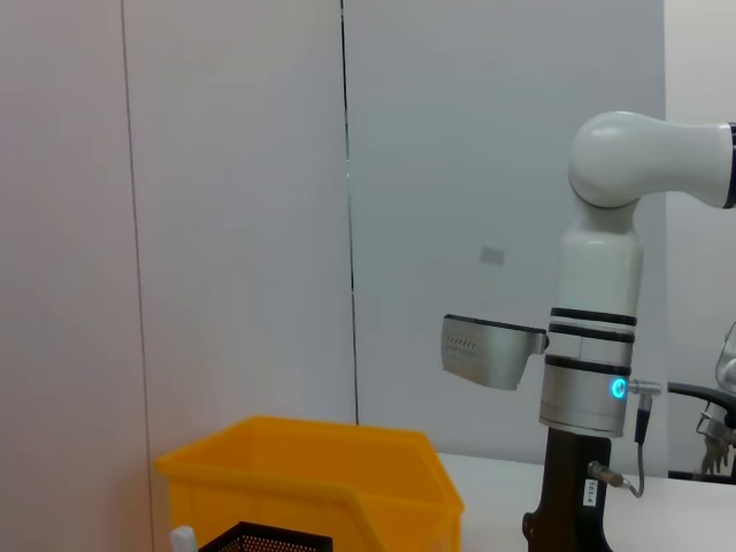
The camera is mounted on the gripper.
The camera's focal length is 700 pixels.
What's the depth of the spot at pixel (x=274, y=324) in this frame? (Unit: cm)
about 81.1 cm

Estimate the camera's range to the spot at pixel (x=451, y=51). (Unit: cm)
about 91.6 cm

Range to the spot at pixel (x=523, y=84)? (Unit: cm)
about 88.4 cm

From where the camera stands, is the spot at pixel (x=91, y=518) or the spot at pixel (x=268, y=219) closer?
the spot at pixel (x=91, y=518)

